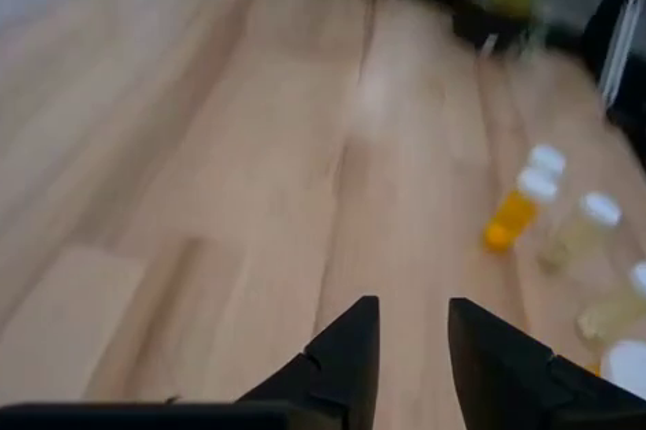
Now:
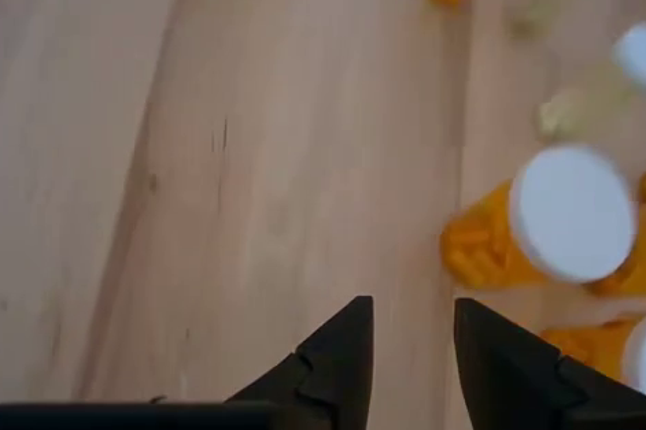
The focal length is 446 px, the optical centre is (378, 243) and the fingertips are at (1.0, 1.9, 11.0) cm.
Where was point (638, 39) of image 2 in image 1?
[643, 272]
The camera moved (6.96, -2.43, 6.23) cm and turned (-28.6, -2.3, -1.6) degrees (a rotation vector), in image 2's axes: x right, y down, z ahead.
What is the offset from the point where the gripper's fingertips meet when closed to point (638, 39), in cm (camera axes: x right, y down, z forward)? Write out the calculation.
Same point in image 1: (643, 272)
Lens distortion: small
Corrected for the turn = (643, 272) rotated by (28.6, 2.3, 1.6) degrees = (698, 43)
Disparity in x = 698 - 638 = 60 px
Pixels from centre = 698 - 378 = 320 px
Depth = (focal length * move right - pixels from centre * move ahead) / disparity = (446 * 6.96 - 320 * 6.23) / 60 = (3104.16 - 1993.6) / 60 = 1110.56 / 60 = 18.5 cm
Right of the camera ≈ 10.9 cm
Down from the camera ≈ -8.6 cm
From the fingertips = (right, down, depth) - fingertips = (10.9, -8.6, 18.5) - (1.0, 1.9, 11.0) = (9.9, -10.5, 7.5) cm
Between the fingers? no
